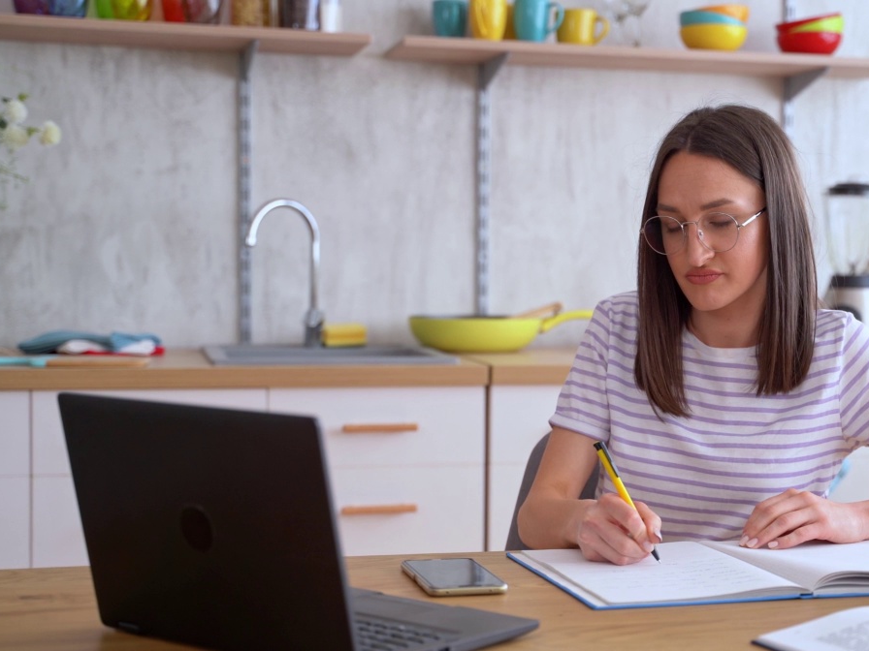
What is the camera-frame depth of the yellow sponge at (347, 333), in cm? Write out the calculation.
Edge pixels: (322, 334), (366, 334)
True size across the line of sight ≈ 11.3 cm
Apparent size = 366 - 322 = 44 px
Focal length ≈ 1210 px
Distance = focal length × true size / apparent size = 1210 × 11.3 / 44 = 310.8 cm
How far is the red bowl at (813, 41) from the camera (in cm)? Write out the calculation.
Edge pixels: (777, 41), (840, 44)
True size across the line of sight ≈ 16.8 cm
Apparent size = √((840 - 777)² + (44 - 41)²) = 63 px
Distance = focal length × true size / apparent size = 1210 × 16.8 / 63 = 322.7 cm
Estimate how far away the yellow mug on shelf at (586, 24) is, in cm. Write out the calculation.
Edge pixels: (557, 28), (610, 28)
True size across the line of sight ≈ 13.6 cm
Apparent size = 610 - 557 = 53 px
Distance = focal length × true size / apparent size = 1210 × 13.6 / 53 = 310.5 cm
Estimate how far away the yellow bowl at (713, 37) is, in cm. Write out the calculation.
Edge pixels: (679, 34), (746, 37)
True size across the line of sight ≈ 17.6 cm
Apparent size = √((746 - 679)² + (37 - 34)²) = 67 px
Distance = focal length × true size / apparent size = 1210 × 17.6 / 67 = 317.9 cm
